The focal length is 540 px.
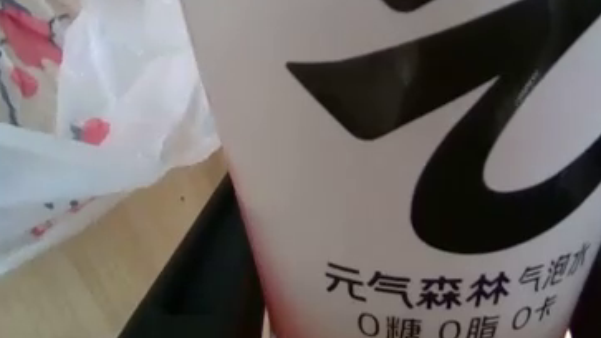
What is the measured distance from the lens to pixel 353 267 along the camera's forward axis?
72 millimetres

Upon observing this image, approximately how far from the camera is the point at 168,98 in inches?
12.07

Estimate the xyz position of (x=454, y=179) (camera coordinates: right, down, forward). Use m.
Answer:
(0.018, 0.001, 0.061)

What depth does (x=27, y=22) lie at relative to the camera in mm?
316

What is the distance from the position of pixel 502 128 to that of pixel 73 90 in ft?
0.964

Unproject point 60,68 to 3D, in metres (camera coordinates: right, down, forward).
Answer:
(-0.130, -0.055, 0.318)

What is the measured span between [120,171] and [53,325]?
0.224 feet

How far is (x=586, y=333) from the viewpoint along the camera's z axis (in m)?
0.087

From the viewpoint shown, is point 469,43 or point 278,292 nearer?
point 469,43

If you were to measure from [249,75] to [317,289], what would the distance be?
33mm

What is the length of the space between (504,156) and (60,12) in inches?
12.81

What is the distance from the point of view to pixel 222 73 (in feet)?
0.212

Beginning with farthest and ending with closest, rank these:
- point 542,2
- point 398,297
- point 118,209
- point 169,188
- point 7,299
point 169,188 → point 118,209 → point 7,299 → point 398,297 → point 542,2

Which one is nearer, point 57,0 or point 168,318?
point 168,318

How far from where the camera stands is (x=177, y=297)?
86 millimetres

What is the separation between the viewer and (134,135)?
0.935ft

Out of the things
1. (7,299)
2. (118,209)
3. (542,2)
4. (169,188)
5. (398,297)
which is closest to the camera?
(542,2)

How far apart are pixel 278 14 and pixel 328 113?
0.038 feet

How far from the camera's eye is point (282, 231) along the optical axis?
0.075 metres

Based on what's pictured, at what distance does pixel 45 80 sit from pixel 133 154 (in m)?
0.091

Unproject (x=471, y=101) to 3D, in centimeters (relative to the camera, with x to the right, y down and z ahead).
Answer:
(1.8, -0.7, 5.6)

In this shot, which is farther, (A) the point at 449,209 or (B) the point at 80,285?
(B) the point at 80,285

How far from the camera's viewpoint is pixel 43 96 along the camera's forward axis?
0.303 m
